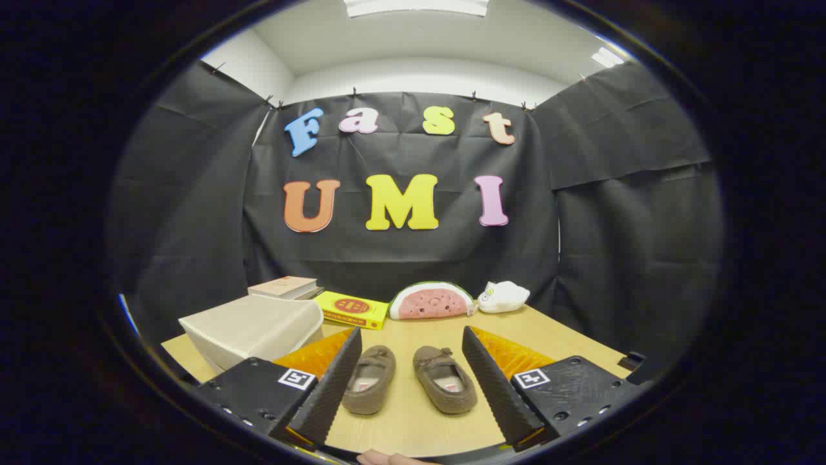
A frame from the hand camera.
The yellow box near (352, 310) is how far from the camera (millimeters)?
623 mm
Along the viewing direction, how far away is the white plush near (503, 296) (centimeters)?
68.0 cm
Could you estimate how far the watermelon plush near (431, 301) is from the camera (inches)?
26.5 in
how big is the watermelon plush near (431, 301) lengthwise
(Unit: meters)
0.279 m
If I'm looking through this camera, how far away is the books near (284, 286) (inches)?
25.2 in
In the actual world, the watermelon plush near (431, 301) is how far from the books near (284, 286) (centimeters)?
55.0 cm
